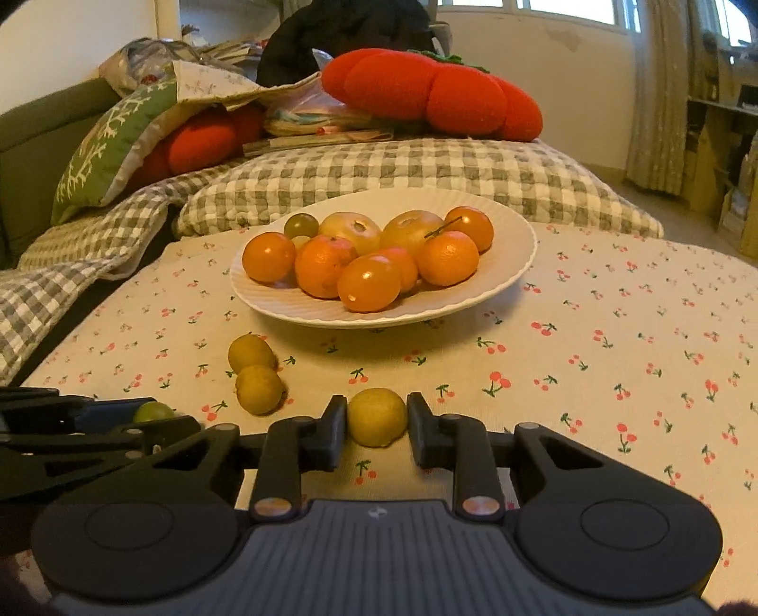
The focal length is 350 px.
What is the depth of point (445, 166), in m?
0.349
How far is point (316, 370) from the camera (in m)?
0.198
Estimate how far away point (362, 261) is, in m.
0.185
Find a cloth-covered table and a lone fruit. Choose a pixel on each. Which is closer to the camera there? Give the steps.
Cloth-covered table: at (616, 379), depth: about 16.7 cm
Lone fruit: at (377, 417), depth: about 14.4 cm
Depths: 14.4 < 16.7
Closer to the camera: lone fruit
